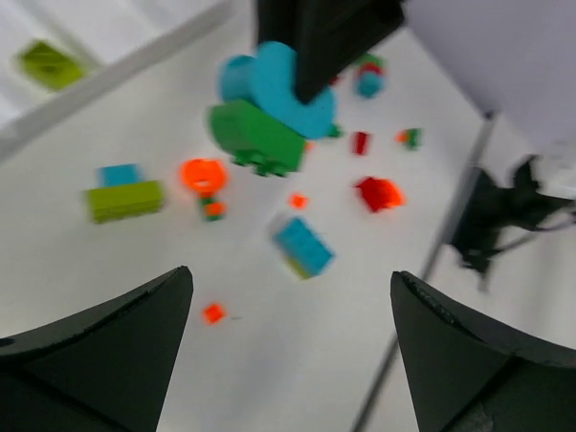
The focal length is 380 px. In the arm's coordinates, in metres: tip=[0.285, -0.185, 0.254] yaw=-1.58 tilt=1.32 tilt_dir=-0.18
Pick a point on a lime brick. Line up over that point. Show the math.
Lime brick: at (54, 71)
Where the gripper would land: (152, 334)
Offset right in the picture ~ -0.131 m
Offset up in the picture ~ 0.228 m
Picture right, in the arm's axes = (cos(yaw), sin(yaw)) = (cos(-1.58), sin(-1.58)) = (-0.009, -1.000)
Picture up, in the arm's axes = (-sin(yaw), cos(yaw)) = (1.000, -0.009)
Move = offset right * picture right + offset up * picture up = -0.131 * (-0.009, -1.000) + 0.228 * (1.000, -0.009) = (0.229, 0.129) m
Target = tip + move = (0.285, -0.185) + (0.229, 0.129) = (0.514, -0.056) m
Distance to move = sqrt(0.229**2 + 0.129**2) = 0.263 m
Lined up before the move (within 0.02 m)? 0.263 >= 0.02, so no
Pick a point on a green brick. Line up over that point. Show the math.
Green brick: at (113, 203)
Where the gripper would land: (152, 334)
Offset right in the picture ~ -0.058 m
Offset up in the picture ~ 0.106 m
Picture right, in the arm's axes = (cos(yaw), sin(yaw)) = (cos(-1.58), sin(-1.58)) = (-0.009, -1.000)
Picture up, in the arm's axes = (-sin(yaw), cos(yaw)) = (1.000, -0.009)
Move = offset right * picture right + offset up * picture up = -0.058 * (-0.009, -1.000) + 0.106 * (1.000, -0.009) = (0.107, 0.057) m
Target = tip + move = (0.285, -0.185) + (0.107, 0.057) = (0.392, -0.128) m
Distance to move = sqrt(0.107**2 + 0.057**2) = 0.121 m
Lined up before the move (within 0.02 m)? 0.121 >= 0.02, so no
